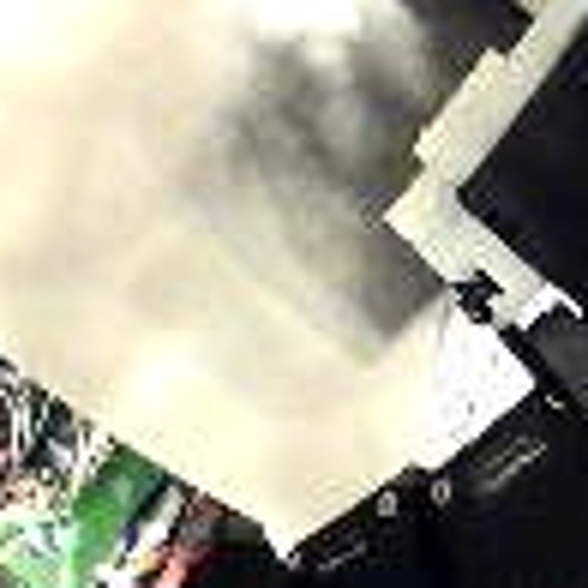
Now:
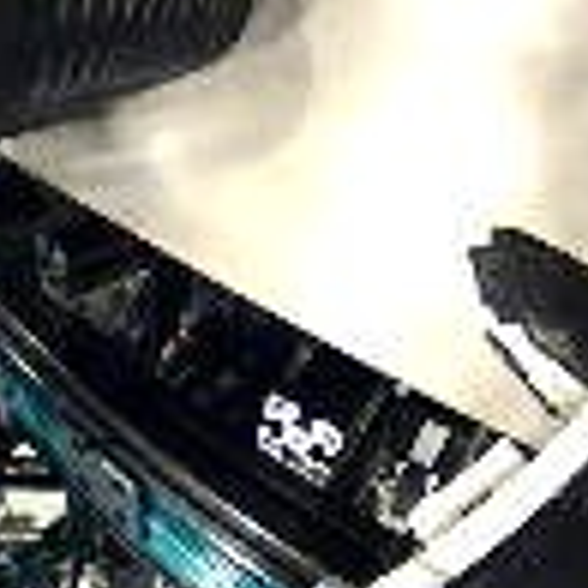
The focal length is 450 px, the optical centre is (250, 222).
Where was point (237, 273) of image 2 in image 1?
out of view
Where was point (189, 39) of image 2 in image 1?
out of view
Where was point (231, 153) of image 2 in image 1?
out of view
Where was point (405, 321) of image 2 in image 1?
out of view
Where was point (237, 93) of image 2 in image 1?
out of view
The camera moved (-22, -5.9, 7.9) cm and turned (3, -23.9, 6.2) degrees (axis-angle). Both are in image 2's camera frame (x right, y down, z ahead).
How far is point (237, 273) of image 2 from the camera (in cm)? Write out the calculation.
In image 1: out of view, so can't triangulate
Estimated depth ≈ 24.9 cm
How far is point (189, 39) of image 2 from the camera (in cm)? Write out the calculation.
In image 1: out of view, so can't triangulate
Estimated depth ≈ 17.5 cm
